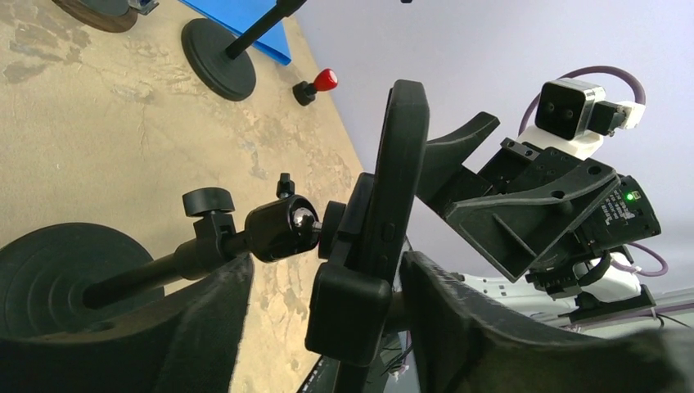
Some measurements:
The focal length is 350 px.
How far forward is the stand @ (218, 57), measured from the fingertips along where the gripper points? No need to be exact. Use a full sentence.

The gripper's remaining advance to be level with the stand @ (218, 57) is 35 cm.

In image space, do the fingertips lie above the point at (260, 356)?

Yes.

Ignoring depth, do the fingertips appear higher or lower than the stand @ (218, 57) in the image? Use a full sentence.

In the image, the fingertips appear lower than the stand @ (218, 57).

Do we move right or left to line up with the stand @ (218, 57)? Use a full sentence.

To grasp the stand @ (218, 57), the jaws have to slide left.

